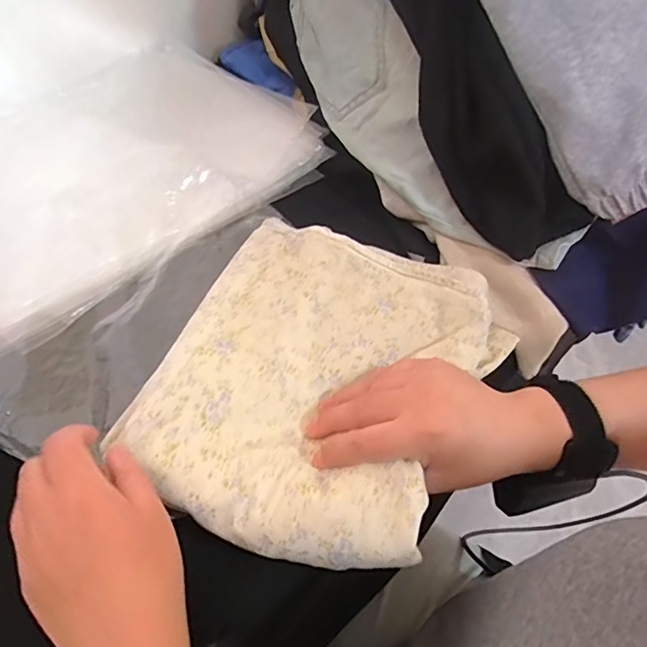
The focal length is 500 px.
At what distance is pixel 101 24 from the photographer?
644 mm

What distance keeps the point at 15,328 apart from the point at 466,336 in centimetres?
35.6

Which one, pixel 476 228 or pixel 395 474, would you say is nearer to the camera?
pixel 395 474

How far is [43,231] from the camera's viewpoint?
44.8cm

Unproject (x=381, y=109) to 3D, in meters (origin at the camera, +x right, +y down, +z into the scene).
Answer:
(0.061, -0.224, 0.527)

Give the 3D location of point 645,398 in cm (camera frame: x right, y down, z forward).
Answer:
(21.0, 4.9, 32.6)

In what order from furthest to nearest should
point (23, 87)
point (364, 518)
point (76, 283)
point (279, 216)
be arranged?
point (23, 87), point (279, 216), point (76, 283), point (364, 518)

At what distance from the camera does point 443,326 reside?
390 millimetres

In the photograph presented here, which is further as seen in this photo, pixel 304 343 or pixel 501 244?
pixel 501 244

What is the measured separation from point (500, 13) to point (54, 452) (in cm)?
43.9

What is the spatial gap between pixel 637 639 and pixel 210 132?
1.872 feet

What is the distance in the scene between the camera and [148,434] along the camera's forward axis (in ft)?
1.084

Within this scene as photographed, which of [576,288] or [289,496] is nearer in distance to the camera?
[289,496]

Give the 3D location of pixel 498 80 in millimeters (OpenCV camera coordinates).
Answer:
(144, -200, 413)

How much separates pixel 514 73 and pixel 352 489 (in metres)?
0.347

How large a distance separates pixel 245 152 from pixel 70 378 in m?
0.315

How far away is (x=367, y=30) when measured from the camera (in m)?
0.518

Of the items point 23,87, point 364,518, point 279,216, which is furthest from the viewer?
point 23,87

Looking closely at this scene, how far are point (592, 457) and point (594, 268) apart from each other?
0.214 meters

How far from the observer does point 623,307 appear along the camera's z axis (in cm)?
46.4

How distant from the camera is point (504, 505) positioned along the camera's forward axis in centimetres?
36.4

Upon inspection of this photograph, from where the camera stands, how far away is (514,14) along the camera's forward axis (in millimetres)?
386

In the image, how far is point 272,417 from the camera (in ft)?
1.162
